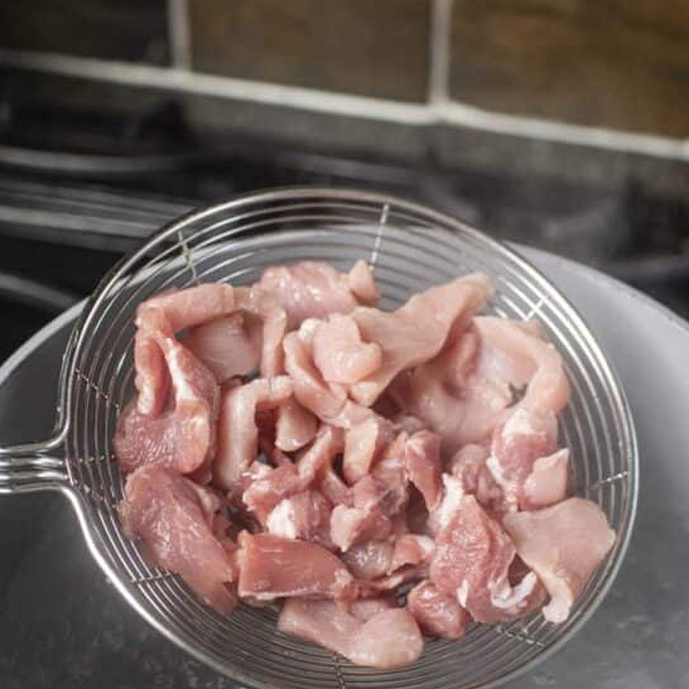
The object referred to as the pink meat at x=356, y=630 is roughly 39 millimeters long.
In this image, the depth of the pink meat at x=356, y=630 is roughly 550 millimeters.
